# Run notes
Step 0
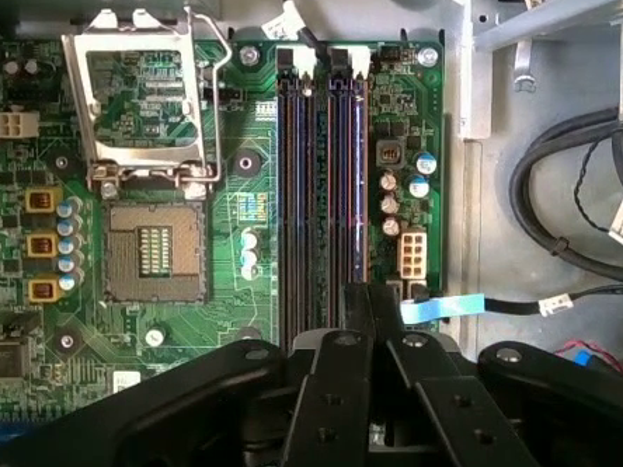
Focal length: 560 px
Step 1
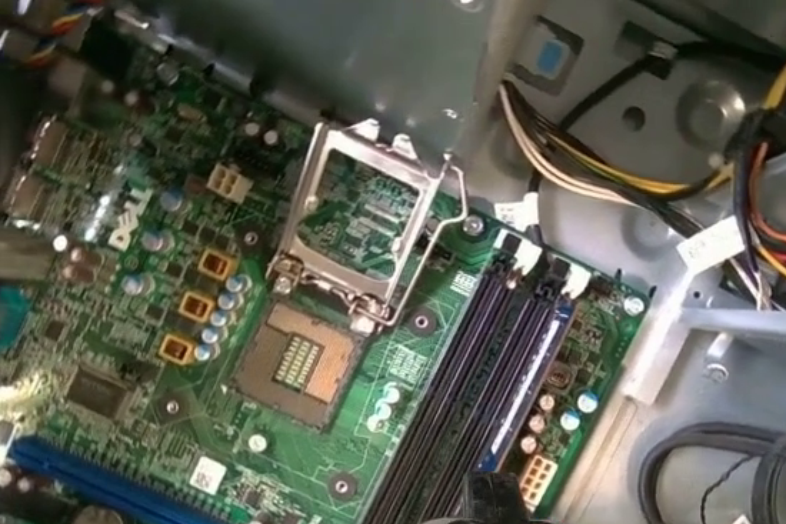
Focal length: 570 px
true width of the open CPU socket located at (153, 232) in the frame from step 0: 40 mm
